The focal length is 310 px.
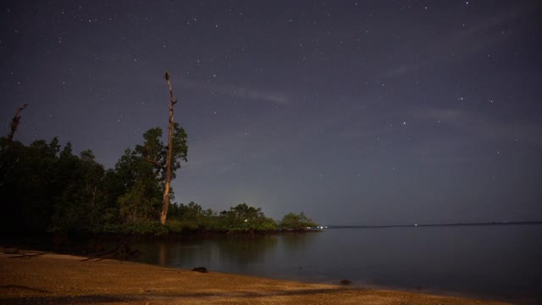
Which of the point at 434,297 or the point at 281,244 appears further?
the point at 281,244

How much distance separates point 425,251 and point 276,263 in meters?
22.4

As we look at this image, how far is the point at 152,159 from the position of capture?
44938 mm

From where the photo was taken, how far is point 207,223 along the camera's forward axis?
58.4 metres

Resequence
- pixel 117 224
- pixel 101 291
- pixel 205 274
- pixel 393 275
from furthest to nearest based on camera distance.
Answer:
pixel 117 224 > pixel 393 275 > pixel 205 274 > pixel 101 291

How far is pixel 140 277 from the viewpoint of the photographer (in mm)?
12242

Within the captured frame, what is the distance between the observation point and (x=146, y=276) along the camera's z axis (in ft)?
41.3

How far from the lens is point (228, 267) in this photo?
22.9 metres

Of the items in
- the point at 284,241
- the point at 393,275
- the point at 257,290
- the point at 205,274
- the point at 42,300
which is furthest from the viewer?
the point at 284,241

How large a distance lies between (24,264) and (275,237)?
57925mm

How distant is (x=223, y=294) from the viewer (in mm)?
9492

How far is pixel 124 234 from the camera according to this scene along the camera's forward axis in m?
41.1

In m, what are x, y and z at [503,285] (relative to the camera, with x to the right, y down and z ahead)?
(12.83, 7.36, 17.34)

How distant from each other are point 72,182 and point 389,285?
40.5 meters

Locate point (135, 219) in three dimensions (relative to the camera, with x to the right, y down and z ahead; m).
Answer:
(-18.02, 8.93, 41.66)

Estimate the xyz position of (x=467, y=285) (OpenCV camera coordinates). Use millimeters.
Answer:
(10927, 7355, 17438)

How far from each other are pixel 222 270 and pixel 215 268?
4.15 ft

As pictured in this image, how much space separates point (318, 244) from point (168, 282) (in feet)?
145

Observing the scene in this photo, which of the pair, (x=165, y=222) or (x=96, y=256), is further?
(x=165, y=222)

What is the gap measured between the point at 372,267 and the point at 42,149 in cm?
4545

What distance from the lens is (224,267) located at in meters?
22.9

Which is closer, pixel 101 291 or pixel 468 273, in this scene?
pixel 101 291

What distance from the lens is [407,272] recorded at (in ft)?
73.3
